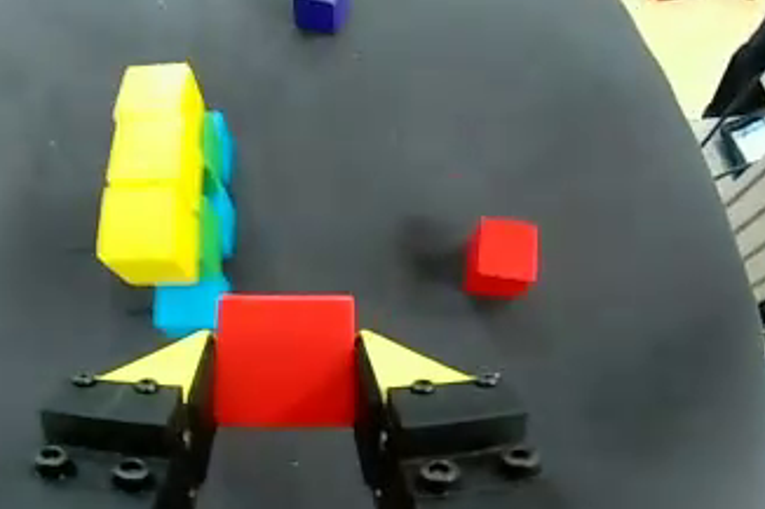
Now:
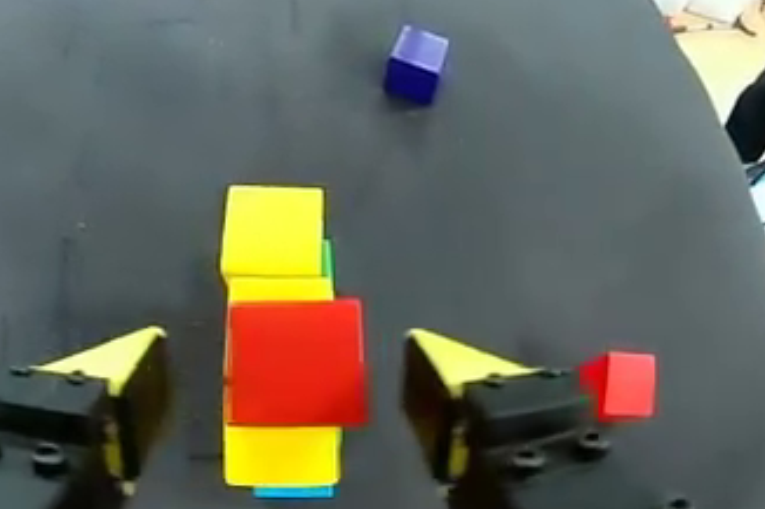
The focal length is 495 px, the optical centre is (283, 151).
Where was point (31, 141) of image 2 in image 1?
[16, 91]
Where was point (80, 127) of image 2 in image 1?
[54, 76]
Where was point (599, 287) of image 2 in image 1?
[492, 177]
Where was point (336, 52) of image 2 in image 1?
[258, 1]
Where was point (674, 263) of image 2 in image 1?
[580, 160]
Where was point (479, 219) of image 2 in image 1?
[371, 120]
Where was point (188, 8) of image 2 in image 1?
out of view
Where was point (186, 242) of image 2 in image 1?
hidden
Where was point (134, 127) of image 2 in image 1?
[94, 72]
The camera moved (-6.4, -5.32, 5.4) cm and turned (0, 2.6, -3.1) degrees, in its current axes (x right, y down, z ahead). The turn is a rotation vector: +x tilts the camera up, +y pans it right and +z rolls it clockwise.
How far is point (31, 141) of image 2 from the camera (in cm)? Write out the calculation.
Same point in image 1: (16, 91)
Lens distortion: too large to triangulate
Estimated depth ≈ 28.4 cm
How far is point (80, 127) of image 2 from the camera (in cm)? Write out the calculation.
Same point in image 1: (54, 76)
Lens distortion: too large to triangulate
Estimated depth ≈ 28.9 cm
